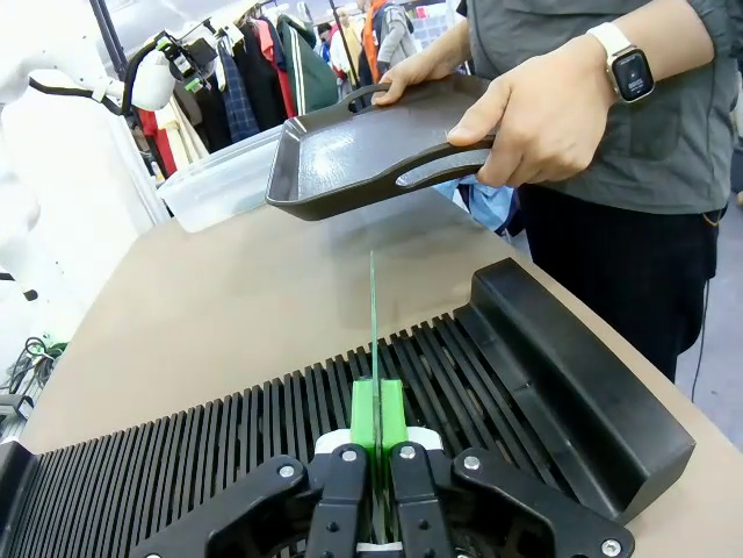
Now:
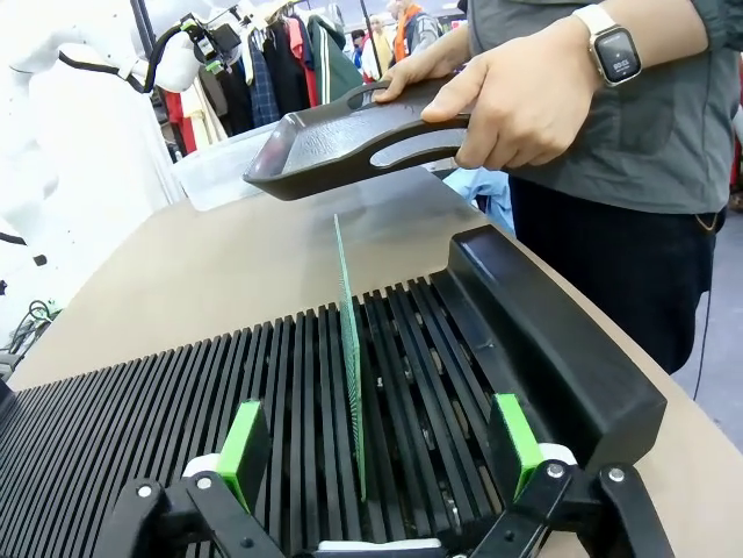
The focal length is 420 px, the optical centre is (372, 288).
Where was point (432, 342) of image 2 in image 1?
[469, 384]
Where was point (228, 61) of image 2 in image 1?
[205, 75]
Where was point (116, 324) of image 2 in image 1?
[128, 370]
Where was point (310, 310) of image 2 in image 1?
[339, 356]
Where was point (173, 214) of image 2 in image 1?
[162, 236]
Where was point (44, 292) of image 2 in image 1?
[38, 327]
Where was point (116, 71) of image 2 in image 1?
[90, 94]
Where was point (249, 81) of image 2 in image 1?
[221, 88]
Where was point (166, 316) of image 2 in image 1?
[181, 360]
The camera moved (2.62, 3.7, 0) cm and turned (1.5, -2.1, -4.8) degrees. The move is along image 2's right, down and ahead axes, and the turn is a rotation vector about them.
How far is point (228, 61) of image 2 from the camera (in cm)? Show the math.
Same point in image 1: (205, 75)
Lens distortion: too large to triangulate
Depth ≈ 72.7 cm
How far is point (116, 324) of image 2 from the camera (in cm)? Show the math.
Same point in image 1: (128, 370)
Lens distortion: too large to triangulate
Depth ≈ 40.3 cm
